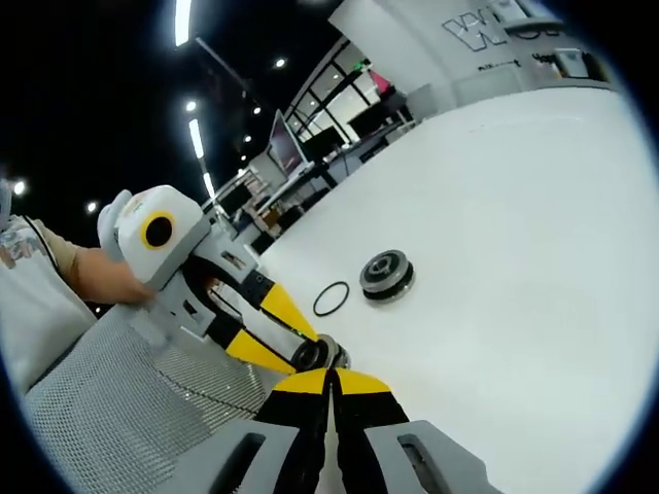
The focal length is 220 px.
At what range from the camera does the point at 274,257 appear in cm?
49.8

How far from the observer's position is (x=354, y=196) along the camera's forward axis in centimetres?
46.6

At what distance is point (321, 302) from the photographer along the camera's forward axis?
0.22m

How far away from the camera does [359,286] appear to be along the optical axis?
0.20 meters

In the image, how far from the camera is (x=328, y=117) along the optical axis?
3341mm

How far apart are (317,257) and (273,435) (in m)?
0.28

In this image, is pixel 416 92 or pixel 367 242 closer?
pixel 367 242

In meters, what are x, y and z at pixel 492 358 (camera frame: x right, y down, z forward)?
(0.079, 0.048, 0.077)

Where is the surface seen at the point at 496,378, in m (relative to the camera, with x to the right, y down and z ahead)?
(0.077, 0.054, 0.069)

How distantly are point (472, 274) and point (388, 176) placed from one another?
0.35m

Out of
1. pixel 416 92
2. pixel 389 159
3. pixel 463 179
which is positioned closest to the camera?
pixel 463 179

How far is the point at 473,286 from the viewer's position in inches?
4.63

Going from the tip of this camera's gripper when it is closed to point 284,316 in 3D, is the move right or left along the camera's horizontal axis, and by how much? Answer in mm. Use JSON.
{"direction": "left", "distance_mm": 37}

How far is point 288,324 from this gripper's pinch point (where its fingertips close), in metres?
0.04

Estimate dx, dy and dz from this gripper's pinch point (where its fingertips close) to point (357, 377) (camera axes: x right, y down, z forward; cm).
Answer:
(0.8, -0.8, -3.4)

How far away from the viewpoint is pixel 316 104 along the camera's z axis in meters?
3.21

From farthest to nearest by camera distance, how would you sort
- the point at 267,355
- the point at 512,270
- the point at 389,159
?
the point at 389,159 → the point at 267,355 → the point at 512,270

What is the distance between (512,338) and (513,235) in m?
0.08

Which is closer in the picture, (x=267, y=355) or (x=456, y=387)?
(x=456, y=387)

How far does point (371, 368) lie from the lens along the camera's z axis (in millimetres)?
124

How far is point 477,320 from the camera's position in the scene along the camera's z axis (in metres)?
0.10

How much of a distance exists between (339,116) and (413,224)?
3910 mm

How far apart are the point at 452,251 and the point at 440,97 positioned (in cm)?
219.2

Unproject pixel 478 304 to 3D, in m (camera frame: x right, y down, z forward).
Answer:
(0.087, 0.025, 0.106)

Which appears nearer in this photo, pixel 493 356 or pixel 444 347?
pixel 493 356

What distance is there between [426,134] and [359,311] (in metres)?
0.67

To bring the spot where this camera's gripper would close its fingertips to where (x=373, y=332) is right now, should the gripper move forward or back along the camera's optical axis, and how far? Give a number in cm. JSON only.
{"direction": "forward", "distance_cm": 2.1}
